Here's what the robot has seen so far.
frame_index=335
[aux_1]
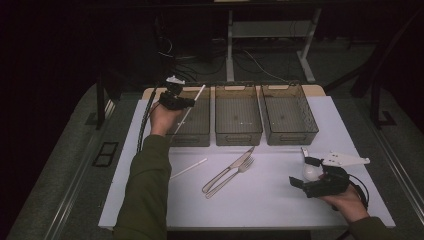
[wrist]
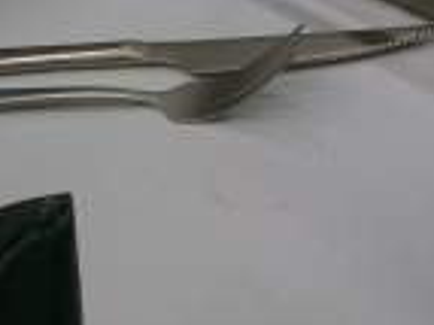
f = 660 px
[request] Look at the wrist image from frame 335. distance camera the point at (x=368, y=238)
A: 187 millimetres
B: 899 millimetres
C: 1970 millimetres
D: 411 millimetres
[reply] A: 187 millimetres
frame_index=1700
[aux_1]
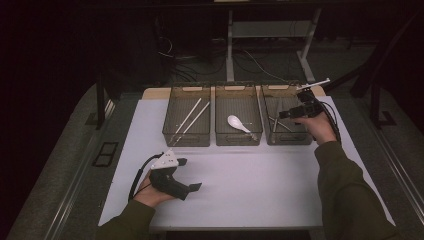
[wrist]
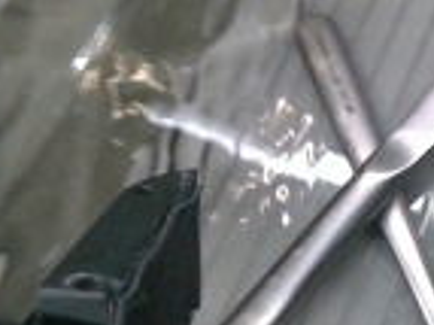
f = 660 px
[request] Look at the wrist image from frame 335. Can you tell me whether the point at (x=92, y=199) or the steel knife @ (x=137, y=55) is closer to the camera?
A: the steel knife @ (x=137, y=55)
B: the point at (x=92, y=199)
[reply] B: the point at (x=92, y=199)
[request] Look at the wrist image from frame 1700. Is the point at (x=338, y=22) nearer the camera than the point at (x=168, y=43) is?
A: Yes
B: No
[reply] B: No
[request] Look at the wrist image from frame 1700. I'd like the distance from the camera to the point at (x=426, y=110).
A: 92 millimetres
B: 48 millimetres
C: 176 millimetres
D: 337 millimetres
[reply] C: 176 millimetres
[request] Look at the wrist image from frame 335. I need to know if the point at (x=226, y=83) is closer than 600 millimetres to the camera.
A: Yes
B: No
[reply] A: Yes
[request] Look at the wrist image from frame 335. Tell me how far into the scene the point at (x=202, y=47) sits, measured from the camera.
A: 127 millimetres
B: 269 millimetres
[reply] B: 269 millimetres
